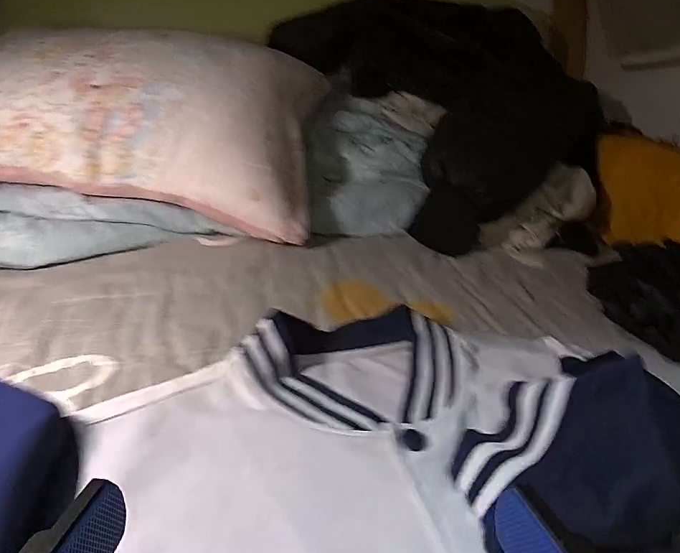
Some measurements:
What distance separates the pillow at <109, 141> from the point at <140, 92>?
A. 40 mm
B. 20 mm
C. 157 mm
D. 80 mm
D. 80 mm

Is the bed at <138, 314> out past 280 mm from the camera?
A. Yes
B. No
A. Yes

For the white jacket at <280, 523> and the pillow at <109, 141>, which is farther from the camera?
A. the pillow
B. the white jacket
A. the pillow

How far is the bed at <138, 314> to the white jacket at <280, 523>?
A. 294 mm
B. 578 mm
A. 294 mm

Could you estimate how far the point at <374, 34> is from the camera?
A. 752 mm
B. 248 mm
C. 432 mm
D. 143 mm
A. 752 mm

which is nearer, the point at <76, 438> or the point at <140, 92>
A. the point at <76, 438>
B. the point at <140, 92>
A. the point at <76, 438>

